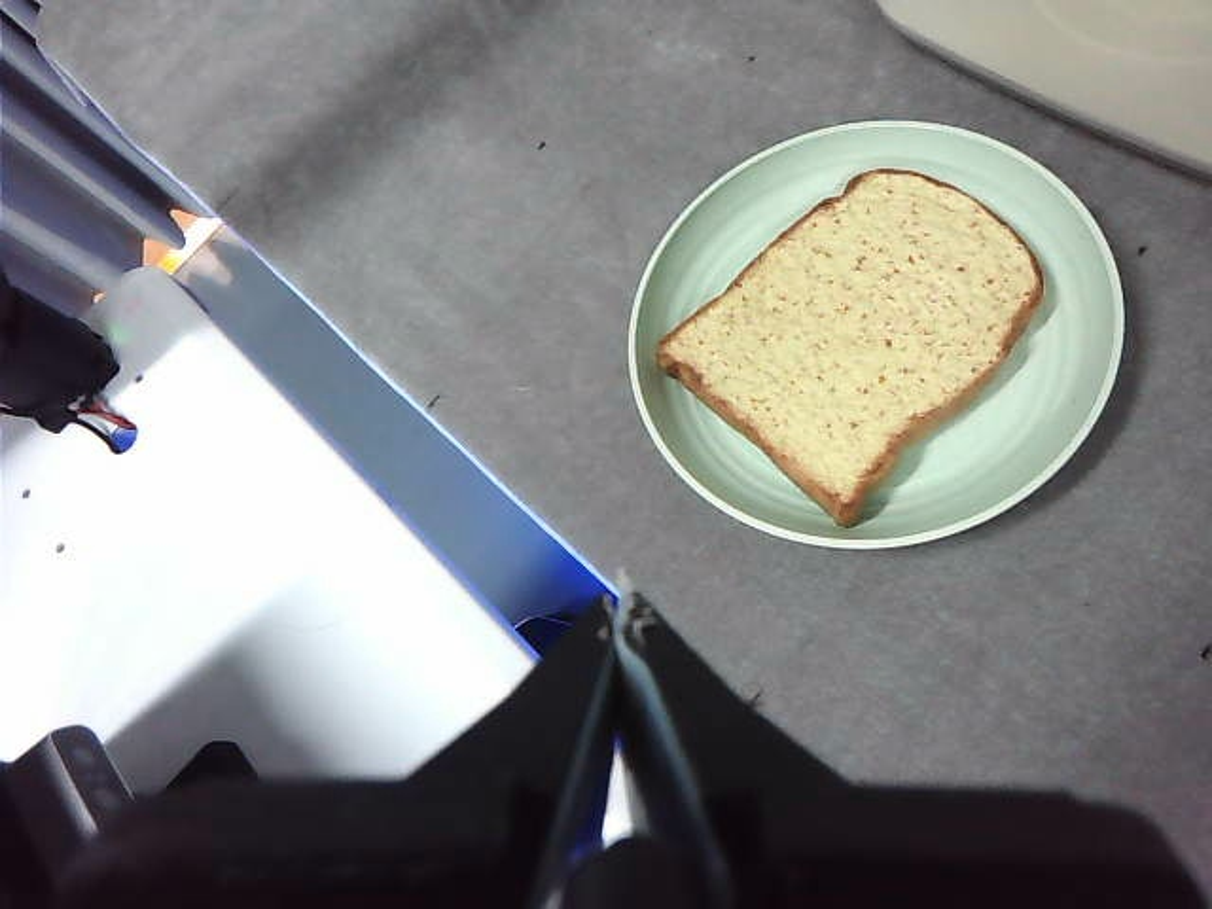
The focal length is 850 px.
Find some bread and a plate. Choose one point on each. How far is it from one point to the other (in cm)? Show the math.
Bread: pixel (868, 322), depth ≈ 36.1 cm
Plate: pixel (1033, 415), depth ≈ 34.6 cm
Difference in the image plane ≈ 7.3 cm
Depth difference = 36.1 - 34.6 = 1.5 cm
Straight-line distance = √(difference in the image plane² + depth difference²) = √(7.3² + 1.5²) = 7.5 cm
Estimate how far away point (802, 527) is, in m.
0.348
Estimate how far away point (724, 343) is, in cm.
38.0
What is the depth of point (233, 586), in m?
0.433
